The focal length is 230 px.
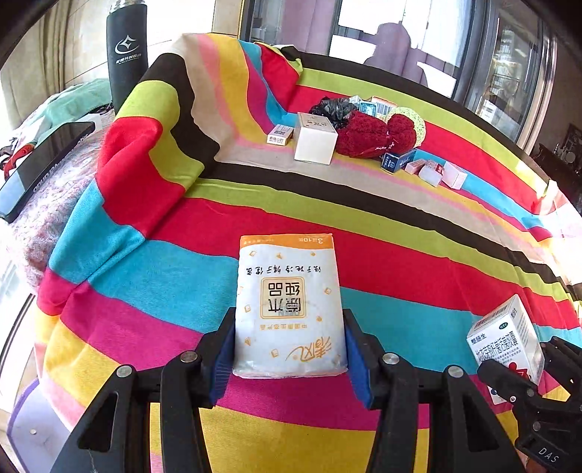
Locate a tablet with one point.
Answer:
[39,168]

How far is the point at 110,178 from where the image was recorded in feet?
0.397

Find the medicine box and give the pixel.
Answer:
(507, 338)

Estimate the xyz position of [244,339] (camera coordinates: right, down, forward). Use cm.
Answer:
(-2.0, 4.4, 9.1)

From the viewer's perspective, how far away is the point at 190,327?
132 mm

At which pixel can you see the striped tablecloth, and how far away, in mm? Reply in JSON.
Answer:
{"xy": [404, 273], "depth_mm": 194}

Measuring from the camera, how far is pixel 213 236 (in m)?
0.191

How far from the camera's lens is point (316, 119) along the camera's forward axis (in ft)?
1.081

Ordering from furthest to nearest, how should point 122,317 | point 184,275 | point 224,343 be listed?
1. point 184,275
2. point 122,317
3. point 224,343

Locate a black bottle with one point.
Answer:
(127, 49)

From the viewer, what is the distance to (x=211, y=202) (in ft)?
0.731

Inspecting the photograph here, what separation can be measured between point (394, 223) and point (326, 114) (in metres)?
0.237

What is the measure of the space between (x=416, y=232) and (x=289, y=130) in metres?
0.264

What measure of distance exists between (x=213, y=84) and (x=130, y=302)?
0.274 metres

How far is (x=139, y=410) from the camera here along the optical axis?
0.044m

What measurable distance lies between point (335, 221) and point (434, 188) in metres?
0.242

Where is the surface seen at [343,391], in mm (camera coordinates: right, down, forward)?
(33, 95, 116)

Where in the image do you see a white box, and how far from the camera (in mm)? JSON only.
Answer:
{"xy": [315, 143], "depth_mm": 297}

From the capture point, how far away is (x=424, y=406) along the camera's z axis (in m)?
0.103

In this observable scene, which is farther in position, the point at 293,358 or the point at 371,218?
the point at 371,218

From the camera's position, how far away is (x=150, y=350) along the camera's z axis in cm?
11.3

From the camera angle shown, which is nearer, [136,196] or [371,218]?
[136,196]
